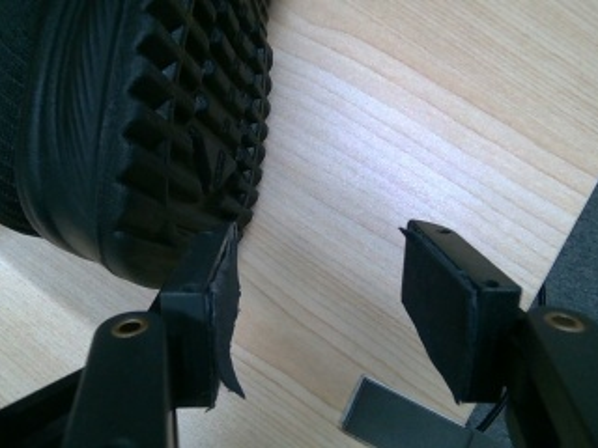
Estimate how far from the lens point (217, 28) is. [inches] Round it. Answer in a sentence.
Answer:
Point (217, 28) has a depth from the camera of 5 in.
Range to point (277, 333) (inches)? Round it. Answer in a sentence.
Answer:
In camera coordinates, point (277, 333) has a depth of 6 in.
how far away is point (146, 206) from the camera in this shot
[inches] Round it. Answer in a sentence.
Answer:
Seen from the camera, point (146, 206) lies at a depth of 4 in.
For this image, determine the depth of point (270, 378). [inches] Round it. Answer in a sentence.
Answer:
The depth at point (270, 378) is 6 in.
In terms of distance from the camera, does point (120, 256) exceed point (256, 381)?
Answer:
No.
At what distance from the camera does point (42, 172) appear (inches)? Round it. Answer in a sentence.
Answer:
From the lens, point (42, 172) is about 4 in away.
